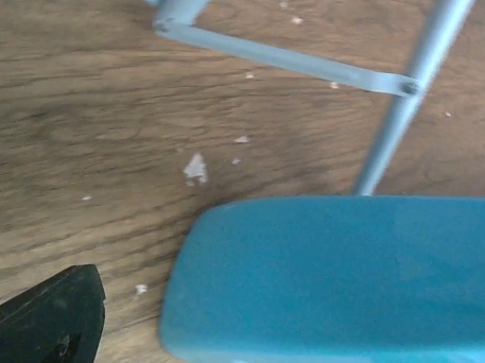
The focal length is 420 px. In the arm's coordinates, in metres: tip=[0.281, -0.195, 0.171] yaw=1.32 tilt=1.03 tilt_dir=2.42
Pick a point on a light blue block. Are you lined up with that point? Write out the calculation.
Light blue block: pixel (310, 291)
Spot straight below the gripper: (108, 310)
Error right in the picture ≈ 0.050 m
Error up in the picture ≈ 0.005 m
Picture right, in the arm's axes = (cos(yaw), sin(yaw)) = (cos(1.32), sin(1.32)) = (0.248, 0.969)
Picture up, in the arm's axes = (-sin(yaw), cos(yaw)) = (-0.969, 0.248)
Move = error right × picture right + error up × picture up = 0.050 × (0.248, 0.969) + 0.005 × (-0.969, 0.248) = (0.008, 0.050) m
Goal = tip + move = (0.281, -0.195) + (0.008, 0.050) = (0.289, -0.145) m
Distance to move = √(0.008² + 0.050²) = 0.051 m
Lined up (within 0.02 m)? 0.051 ≥ 0.02, so no
